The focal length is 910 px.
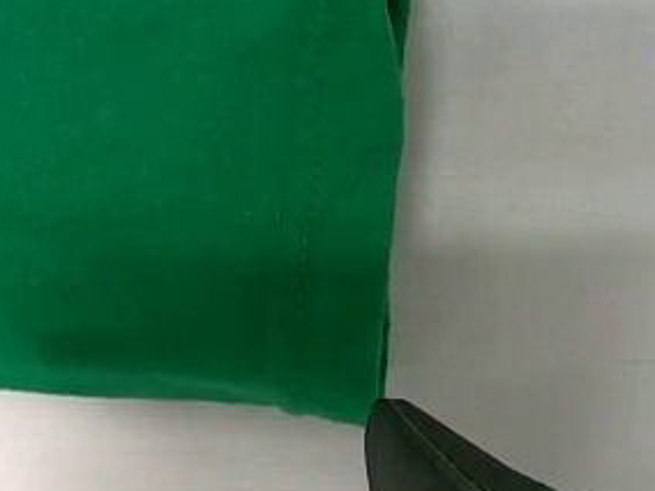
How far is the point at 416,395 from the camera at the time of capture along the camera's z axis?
0.628 ft

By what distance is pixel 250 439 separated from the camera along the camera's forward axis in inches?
7.92

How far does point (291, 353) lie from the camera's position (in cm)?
18.8

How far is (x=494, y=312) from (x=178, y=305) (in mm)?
63

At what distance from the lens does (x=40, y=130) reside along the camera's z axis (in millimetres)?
176

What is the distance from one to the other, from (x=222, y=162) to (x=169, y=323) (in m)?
0.038

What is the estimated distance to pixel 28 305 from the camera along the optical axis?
191 mm

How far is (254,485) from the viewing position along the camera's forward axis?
0.206 meters

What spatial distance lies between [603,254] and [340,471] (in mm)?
73

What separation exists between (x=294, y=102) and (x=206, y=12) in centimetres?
2.3

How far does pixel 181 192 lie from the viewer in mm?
177

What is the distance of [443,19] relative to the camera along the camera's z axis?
0.162 m

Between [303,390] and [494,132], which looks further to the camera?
[303,390]

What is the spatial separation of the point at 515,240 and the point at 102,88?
8.3 centimetres

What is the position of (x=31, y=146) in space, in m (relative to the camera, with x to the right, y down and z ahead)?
(-0.060, -0.020, 0.177)

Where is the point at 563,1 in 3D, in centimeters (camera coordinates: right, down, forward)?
(3.8, -4.0, 15.9)

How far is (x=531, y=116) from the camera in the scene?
167 millimetres

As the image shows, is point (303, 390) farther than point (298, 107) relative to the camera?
Yes

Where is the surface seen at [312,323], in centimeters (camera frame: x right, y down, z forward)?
(-0.3, 1.6, 18.5)

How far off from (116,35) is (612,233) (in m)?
0.098

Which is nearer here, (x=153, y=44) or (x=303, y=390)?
(x=153, y=44)
